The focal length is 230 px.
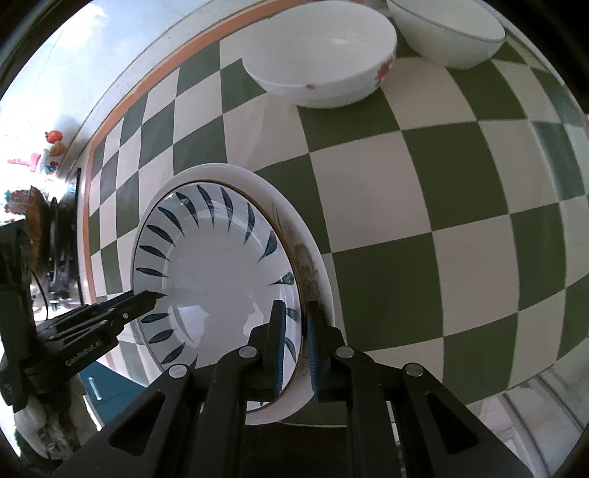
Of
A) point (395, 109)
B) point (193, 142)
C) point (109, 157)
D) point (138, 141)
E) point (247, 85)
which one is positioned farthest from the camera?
point (109, 157)

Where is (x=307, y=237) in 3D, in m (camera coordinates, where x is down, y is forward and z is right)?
(-0.006, 0.117, 0.008)

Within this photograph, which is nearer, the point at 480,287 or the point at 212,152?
the point at 480,287

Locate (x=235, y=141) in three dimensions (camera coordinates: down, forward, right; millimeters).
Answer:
(-102, 195, -54)

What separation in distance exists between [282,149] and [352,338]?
0.536 ft

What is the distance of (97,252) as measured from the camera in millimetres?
305

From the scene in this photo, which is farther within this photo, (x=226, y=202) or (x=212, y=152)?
(x=212, y=152)

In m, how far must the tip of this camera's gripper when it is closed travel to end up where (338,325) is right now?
0.055

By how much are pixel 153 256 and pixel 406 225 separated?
0.210 m

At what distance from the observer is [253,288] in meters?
0.148

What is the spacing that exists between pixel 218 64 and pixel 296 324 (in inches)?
11.95

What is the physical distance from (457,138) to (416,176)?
2.14 inches

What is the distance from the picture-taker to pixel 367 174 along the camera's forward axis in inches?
6.19

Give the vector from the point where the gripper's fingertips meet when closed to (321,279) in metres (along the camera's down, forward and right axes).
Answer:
(-0.020, -0.013, 0.014)

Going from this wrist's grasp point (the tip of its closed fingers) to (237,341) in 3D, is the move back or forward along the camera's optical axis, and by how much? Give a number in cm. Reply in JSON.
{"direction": "forward", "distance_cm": 2.8}

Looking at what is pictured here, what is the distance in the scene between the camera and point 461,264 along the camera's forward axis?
0.134m

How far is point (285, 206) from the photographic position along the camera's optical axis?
119mm

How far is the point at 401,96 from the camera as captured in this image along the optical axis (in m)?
0.144

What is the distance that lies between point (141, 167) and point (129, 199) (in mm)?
49

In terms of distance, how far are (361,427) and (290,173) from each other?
173 mm

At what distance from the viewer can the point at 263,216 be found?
0.122m

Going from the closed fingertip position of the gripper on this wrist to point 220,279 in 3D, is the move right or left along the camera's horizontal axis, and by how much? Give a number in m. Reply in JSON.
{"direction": "left", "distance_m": 0.053}

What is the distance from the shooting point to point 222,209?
0.492 feet

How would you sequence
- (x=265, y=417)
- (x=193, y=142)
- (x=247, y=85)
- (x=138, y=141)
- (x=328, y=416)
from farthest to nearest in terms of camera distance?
(x=138, y=141) > (x=193, y=142) > (x=247, y=85) > (x=328, y=416) > (x=265, y=417)

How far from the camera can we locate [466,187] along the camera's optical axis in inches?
5.14

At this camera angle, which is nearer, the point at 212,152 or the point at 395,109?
the point at 395,109

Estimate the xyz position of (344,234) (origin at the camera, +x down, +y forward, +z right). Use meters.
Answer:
(-0.010, 0.164, 0.038)
